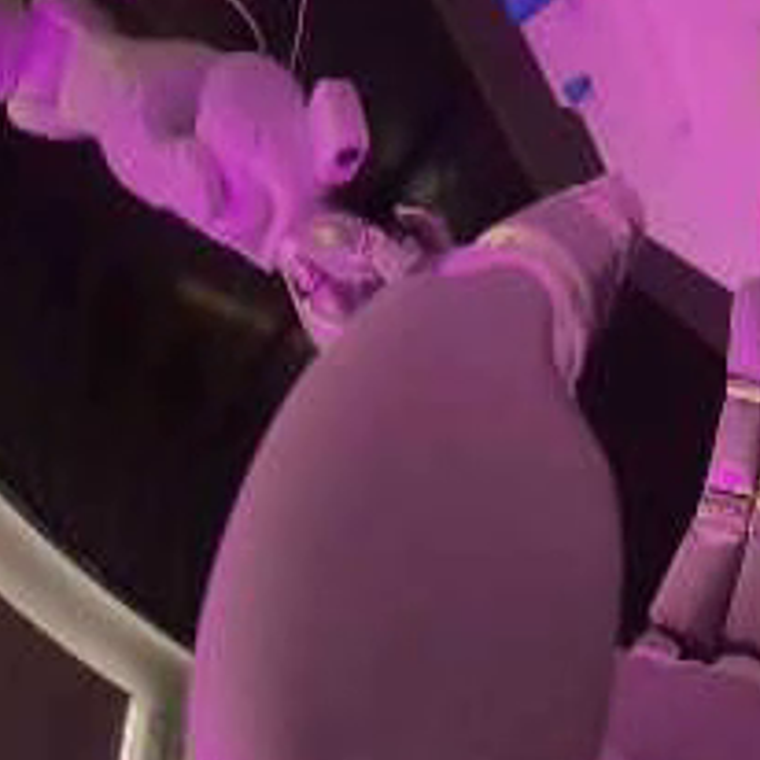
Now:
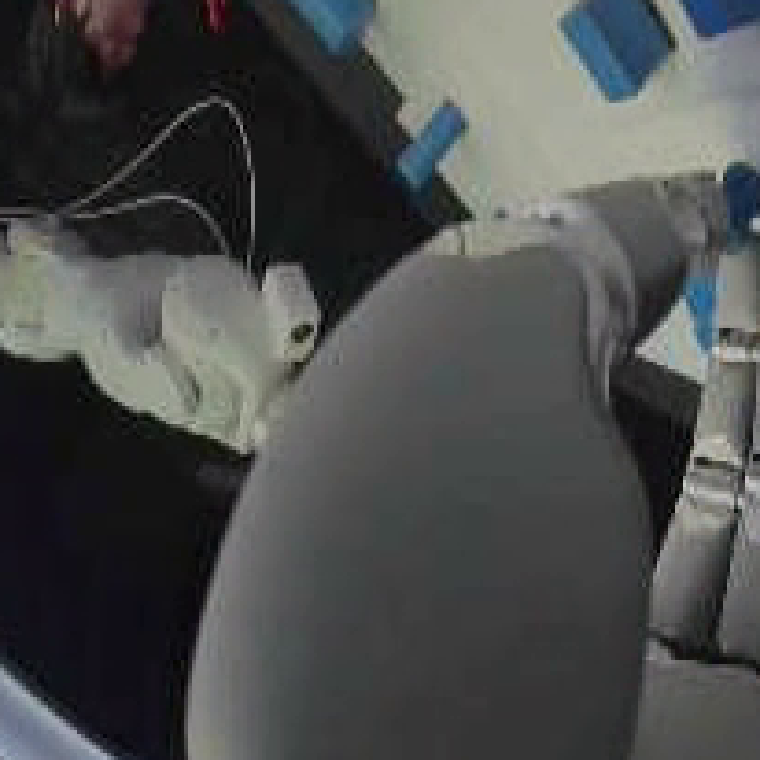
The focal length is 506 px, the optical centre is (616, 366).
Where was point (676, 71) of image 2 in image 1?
out of view
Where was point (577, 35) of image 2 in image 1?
out of view
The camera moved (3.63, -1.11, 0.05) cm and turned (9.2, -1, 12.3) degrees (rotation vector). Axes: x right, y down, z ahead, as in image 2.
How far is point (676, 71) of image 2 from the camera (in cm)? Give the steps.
In image 1: out of view, so can't triangulate
Depth ≈ 11.9 cm
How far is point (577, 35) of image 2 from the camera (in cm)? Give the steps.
In image 1: out of view, so can't triangulate
Depth ≈ 10.5 cm
